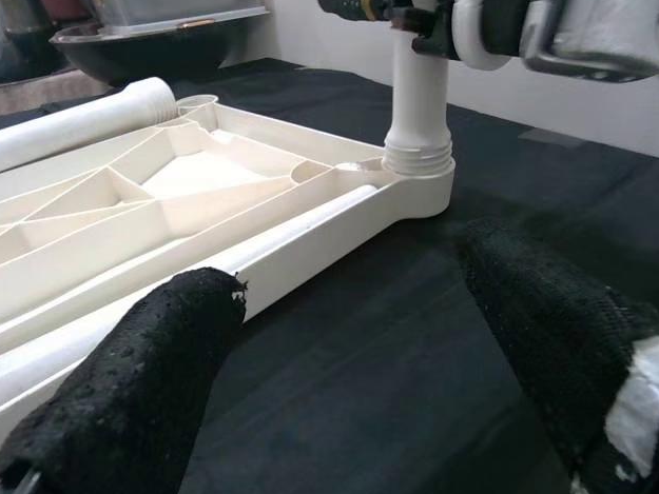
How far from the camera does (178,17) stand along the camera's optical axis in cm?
67.7

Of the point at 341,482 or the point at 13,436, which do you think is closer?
the point at 13,436

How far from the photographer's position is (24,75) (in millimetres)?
813

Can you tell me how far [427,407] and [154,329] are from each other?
0.140 metres

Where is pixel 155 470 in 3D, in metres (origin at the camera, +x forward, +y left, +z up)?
(0.064, 0.026, -0.033)

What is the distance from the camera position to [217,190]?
274 mm

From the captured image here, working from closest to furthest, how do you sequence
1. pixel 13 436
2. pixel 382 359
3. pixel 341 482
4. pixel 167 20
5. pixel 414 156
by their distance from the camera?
pixel 13 436 < pixel 341 482 < pixel 382 359 < pixel 414 156 < pixel 167 20

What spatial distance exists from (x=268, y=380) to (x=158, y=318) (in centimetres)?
13.3

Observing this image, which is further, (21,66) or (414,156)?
(21,66)

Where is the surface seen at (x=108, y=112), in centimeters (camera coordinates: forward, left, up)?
(37.9, 19.6, 11.9)

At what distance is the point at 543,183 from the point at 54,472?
1.114ft

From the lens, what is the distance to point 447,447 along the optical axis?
0.164 metres

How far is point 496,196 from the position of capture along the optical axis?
310 mm

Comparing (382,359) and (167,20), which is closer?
(382,359)

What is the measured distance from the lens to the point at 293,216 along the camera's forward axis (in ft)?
0.866

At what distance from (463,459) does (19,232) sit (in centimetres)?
26.6

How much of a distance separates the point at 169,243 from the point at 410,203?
0.510 ft

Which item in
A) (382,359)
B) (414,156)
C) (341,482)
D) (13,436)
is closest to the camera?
(13,436)

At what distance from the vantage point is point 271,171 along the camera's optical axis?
348 millimetres

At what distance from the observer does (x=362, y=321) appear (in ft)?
0.711

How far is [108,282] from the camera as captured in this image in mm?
209

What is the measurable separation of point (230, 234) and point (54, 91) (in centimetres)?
78.7

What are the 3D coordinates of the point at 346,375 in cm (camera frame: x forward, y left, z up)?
(19.2, -0.7, -5.8)
